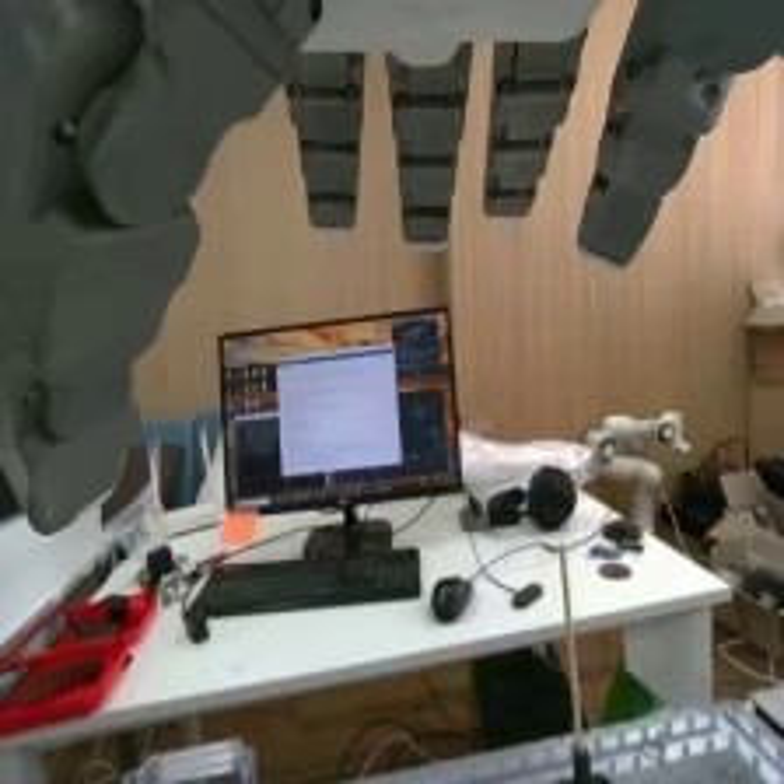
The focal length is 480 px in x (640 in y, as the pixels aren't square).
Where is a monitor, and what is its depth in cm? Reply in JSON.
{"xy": [344, 411], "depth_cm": 107.8}
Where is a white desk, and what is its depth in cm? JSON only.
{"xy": [376, 652], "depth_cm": 73.7}
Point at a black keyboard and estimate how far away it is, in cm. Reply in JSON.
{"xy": [306, 586], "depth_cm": 92.1}
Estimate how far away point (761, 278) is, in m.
2.846
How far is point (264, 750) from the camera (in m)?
1.617
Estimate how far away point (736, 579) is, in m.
1.895
